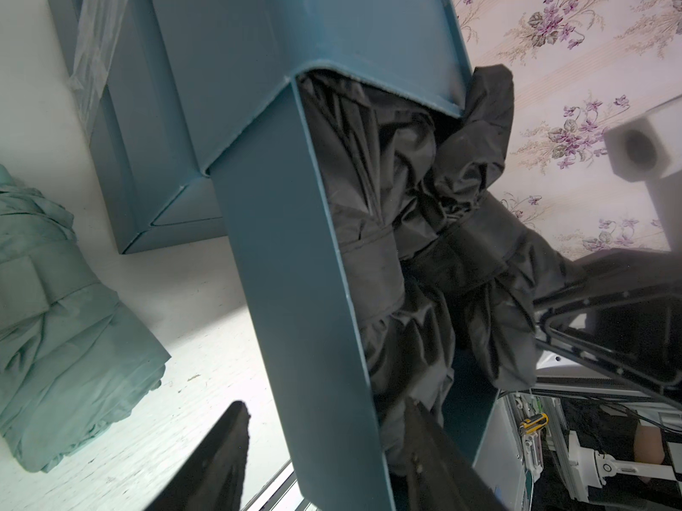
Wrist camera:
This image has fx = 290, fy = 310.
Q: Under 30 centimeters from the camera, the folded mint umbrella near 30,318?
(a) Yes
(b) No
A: a
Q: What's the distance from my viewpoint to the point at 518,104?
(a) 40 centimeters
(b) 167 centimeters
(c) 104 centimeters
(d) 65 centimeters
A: d
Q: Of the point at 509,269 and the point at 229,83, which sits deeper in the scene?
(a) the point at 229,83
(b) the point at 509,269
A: b
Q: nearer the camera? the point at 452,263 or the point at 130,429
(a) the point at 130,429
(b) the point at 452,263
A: b
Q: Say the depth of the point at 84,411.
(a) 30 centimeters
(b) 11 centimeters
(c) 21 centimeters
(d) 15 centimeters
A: d
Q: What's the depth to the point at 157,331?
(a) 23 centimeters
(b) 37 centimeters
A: a
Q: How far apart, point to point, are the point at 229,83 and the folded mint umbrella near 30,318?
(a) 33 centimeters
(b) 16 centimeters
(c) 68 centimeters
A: b
